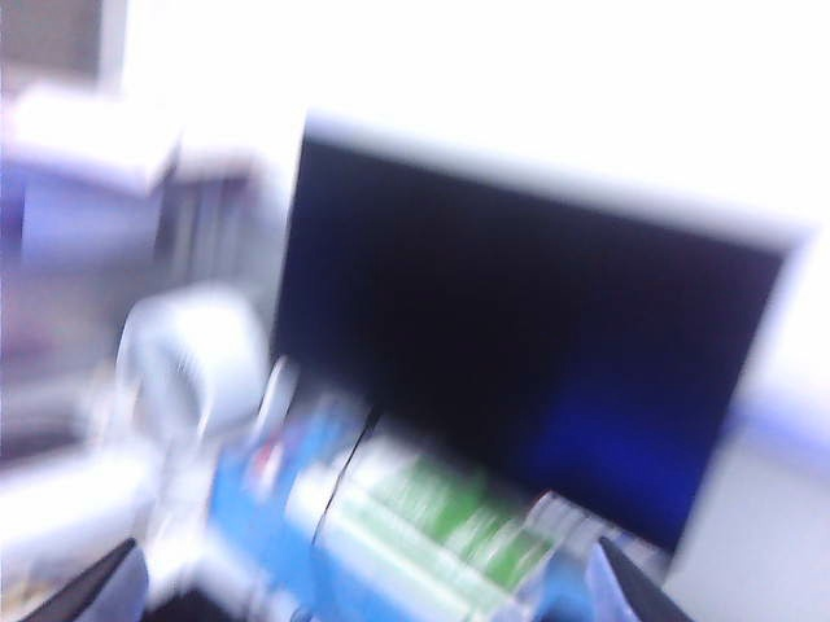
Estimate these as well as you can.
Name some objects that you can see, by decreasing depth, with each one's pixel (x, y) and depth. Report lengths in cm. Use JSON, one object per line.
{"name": "white tape roll", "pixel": [197, 357], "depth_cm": 77.4}
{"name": "black monitor", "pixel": [586, 351], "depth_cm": 55.1}

